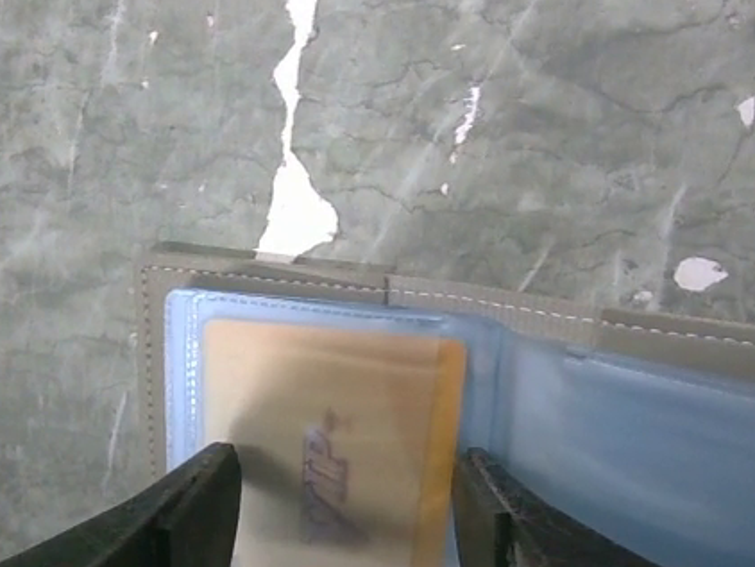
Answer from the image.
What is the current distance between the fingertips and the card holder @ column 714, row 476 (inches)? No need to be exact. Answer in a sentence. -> The card holder @ column 714, row 476 sits 3in from the gripper's fingertips.
